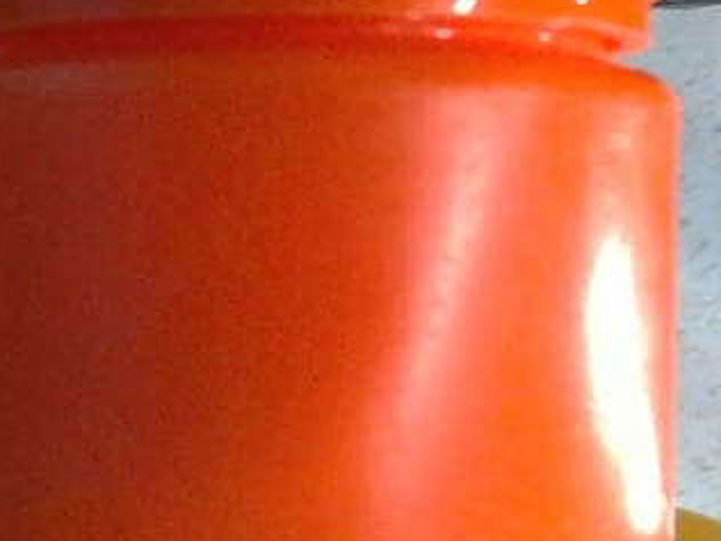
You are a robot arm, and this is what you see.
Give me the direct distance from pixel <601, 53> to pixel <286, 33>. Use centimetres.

2 cm.

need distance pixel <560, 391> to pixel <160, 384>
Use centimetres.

2 cm.

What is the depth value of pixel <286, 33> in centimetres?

5 cm.

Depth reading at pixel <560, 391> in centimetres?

5 cm.

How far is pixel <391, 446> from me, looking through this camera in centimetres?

5 cm.

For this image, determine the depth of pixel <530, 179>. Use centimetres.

5 cm.

